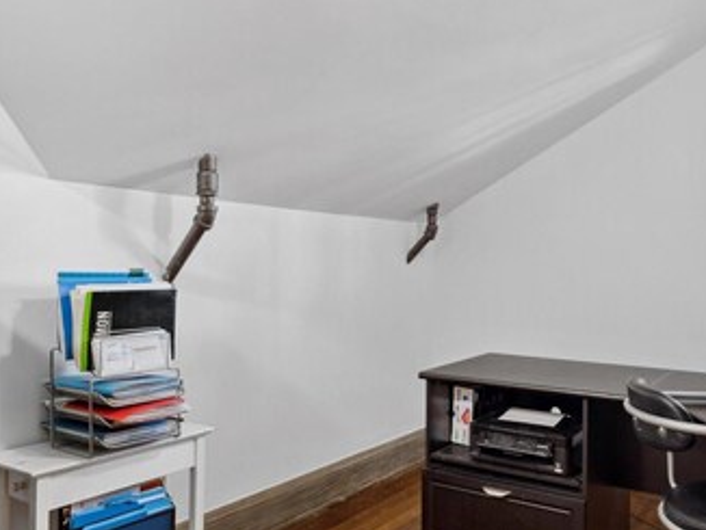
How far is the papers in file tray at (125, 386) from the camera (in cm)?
204.3
